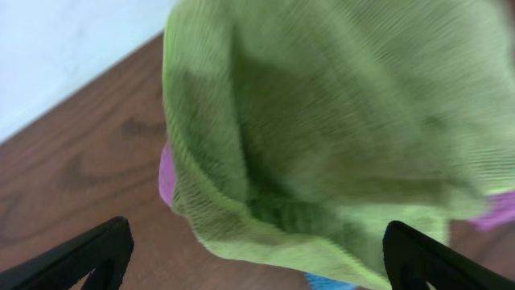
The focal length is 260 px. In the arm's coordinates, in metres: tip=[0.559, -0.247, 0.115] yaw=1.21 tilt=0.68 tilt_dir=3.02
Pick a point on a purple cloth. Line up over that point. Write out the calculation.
Purple cloth: pixel (501, 214)
Where the gripper would land: (261, 235)
Gap right in the picture ≈ 0.118 m
Gap up in the picture ≈ 0.008 m
Picture right, in the arm's axes = (cos(yaw), sin(yaw)) = (cos(1.21), sin(1.21)) = (0.353, 0.936)
Picture up, in the arm's axes = (-sin(yaw), cos(yaw)) = (-0.936, 0.353)
Move = gap right * picture right + gap up * picture up = 0.118 * (0.353, 0.936) + 0.008 * (-0.936, 0.353) = (0.034, 0.113) m
New position = tip + move = (0.559, -0.247) + (0.034, 0.113) = (0.593, -0.134) m
Distance to move = sqrt(0.034^2 + 0.113^2) = 0.118 m
Lined up already (within 0.02 m)? 0.118 >= 0.02, so no
